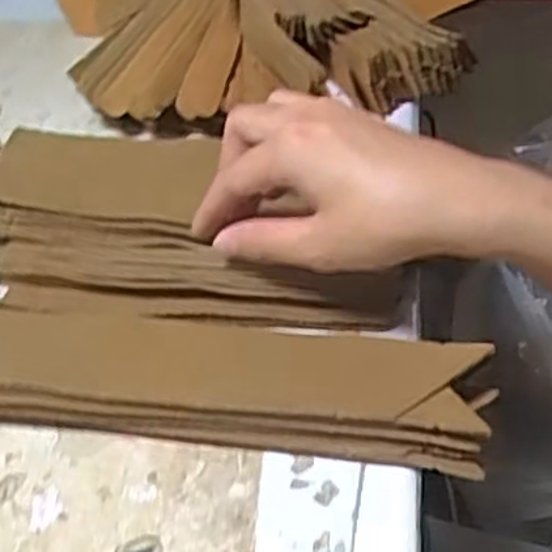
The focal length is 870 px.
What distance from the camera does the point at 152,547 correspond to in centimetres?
34.5

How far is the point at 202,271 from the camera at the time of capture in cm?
40.5

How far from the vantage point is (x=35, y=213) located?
44.0cm

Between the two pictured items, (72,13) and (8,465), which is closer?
(8,465)

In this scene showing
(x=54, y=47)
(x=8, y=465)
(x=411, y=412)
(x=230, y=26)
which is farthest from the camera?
(x=54, y=47)

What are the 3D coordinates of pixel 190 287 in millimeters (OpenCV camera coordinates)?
(-39, 5, 404)

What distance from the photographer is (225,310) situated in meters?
0.401

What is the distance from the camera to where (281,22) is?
1.506 ft

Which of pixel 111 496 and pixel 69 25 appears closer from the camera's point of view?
pixel 111 496

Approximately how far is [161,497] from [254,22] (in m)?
0.256

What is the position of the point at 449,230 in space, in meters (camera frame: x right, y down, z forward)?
(0.067, -0.018, 0.336)

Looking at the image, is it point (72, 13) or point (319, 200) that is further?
point (72, 13)

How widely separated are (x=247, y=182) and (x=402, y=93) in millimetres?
157

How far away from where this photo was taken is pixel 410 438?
0.344 meters

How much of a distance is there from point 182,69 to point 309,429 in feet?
0.719

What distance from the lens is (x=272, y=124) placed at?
37.7 cm

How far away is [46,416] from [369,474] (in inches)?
5.53

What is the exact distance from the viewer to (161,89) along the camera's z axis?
0.469m

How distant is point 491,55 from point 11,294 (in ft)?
5.127

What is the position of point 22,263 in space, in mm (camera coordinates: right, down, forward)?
(-123, -6, 427)

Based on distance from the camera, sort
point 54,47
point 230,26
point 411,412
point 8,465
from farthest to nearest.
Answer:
point 54,47 → point 230,26 → point 8,465 → point 411,412

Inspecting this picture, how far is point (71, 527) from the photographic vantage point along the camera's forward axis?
1.167 ft

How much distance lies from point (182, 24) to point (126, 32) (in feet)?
0.151
